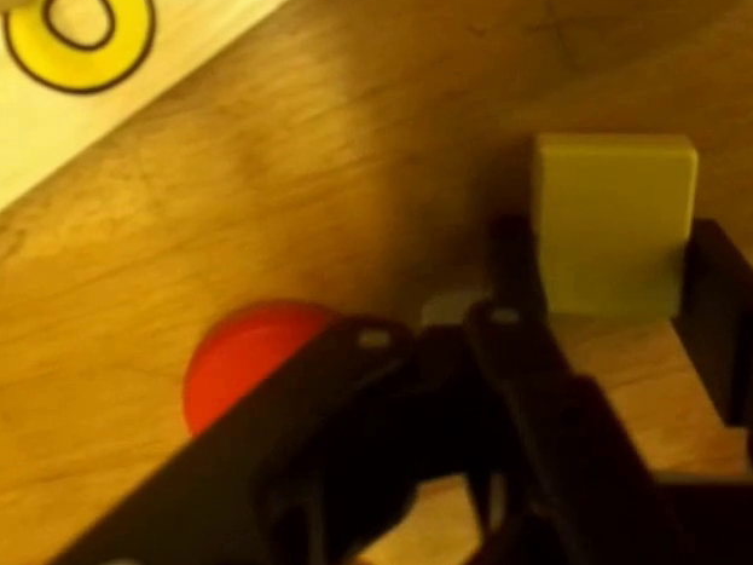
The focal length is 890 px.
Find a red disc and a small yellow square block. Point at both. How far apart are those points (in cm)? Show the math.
Red disc: at (264, 333), depth ≈ 16.7 cm
Small yellow square block: at (613, 214), depth ≈ 15.4 cm
Difference in the image plane ≈ 6.7 cm
Depth difference = 16.7 - 15.4 = 1.3 cm
Straight-line distance = √(difference in the image plane² + depth difference²) = √(6.7² + 1.3²) = 6.8 cm
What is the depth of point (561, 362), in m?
0.113
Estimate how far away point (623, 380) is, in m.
0.182
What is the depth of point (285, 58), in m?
0.157
